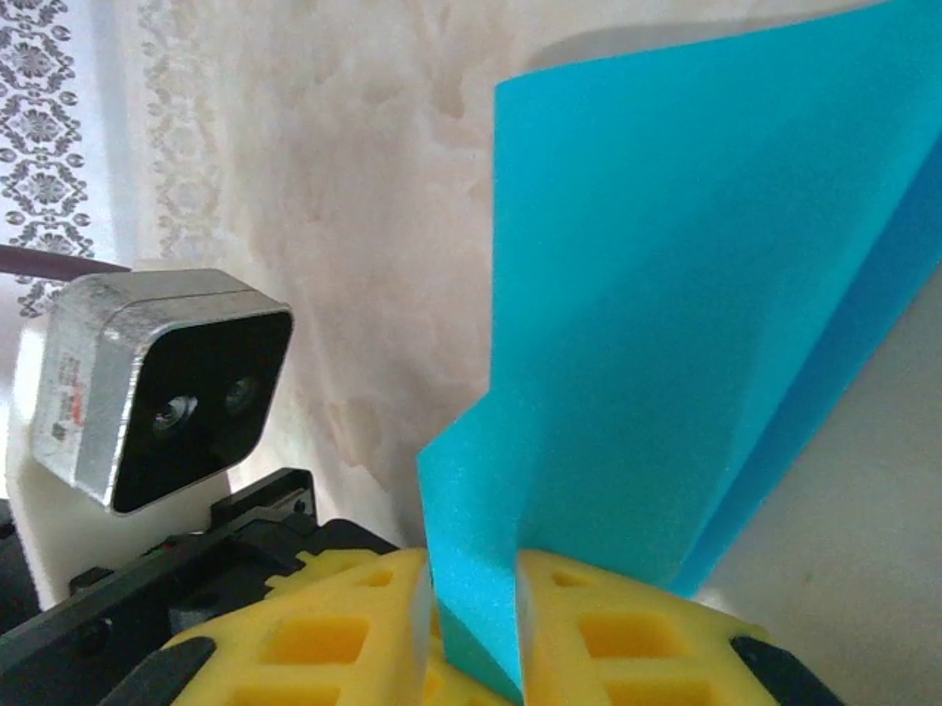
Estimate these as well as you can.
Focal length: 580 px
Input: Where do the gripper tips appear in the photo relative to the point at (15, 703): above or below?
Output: Above
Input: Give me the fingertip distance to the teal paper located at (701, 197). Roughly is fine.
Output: Roughly 7 cm
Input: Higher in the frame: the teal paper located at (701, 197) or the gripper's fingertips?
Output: The teal paper located at (701, 197)
